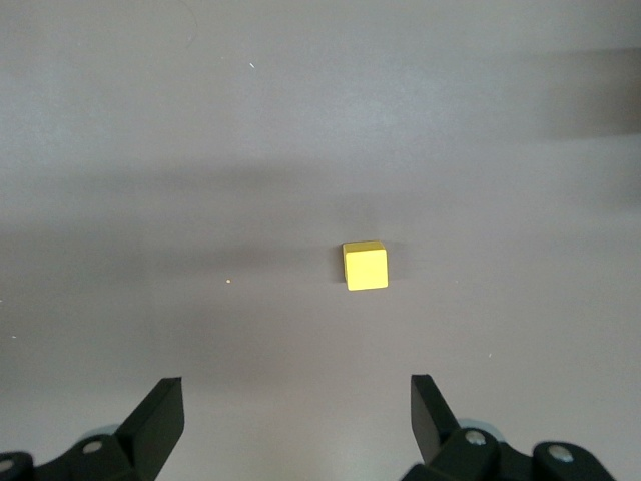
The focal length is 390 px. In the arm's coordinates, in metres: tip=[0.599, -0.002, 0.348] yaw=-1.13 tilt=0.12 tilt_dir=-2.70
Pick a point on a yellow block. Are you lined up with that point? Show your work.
Yellow block: at (364, 258)
Where the gripper would land: (311, 223)
Gap right in the image ≈ 0.064 m
Gap up in the image ≈ -0.036 m
Image right, in the arm's axes = (cos(yaw), sin(yaw)) = (cos(-1.13), sin(-1.13)) = (0.427, -0.904)
Image up, in the arm's axes = (-sin(yaw), cos(yaw)) = (0.904, 0.427)
Move = gap right × image right + gap up × image up = 0.064 × (0.427, -0.904) + (-0.036) × (0.904, 0.427) = (-0.005, -0.073) m
New position = tip + move = (0.599, -0.002) + (-0.005, -0.073) = (0.594, -0.075) m
Length of the move = √((-0.005)² + (-0.073)²) = 0.073 m
Lined up (within 0.02 m)? 0.073 ≥ 0.02, so no
